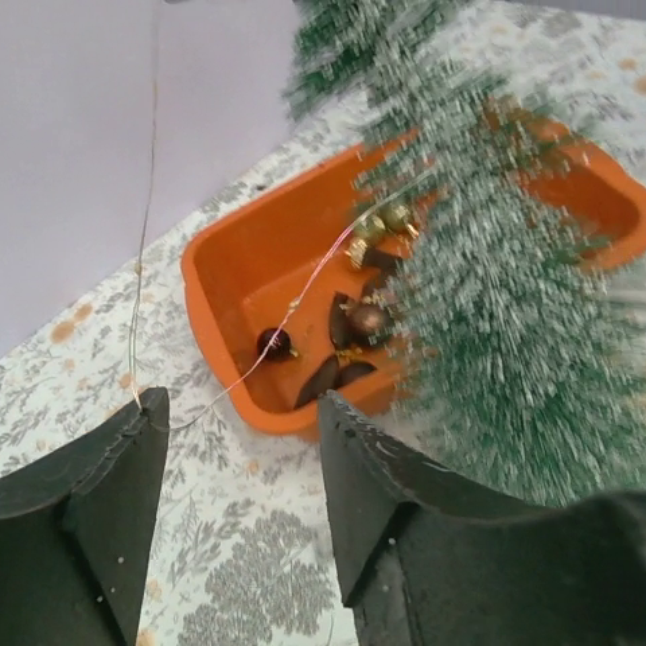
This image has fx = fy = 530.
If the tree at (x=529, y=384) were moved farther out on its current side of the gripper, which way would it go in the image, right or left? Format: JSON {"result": "right"}
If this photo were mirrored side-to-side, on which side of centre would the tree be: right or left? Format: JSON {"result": "left"}
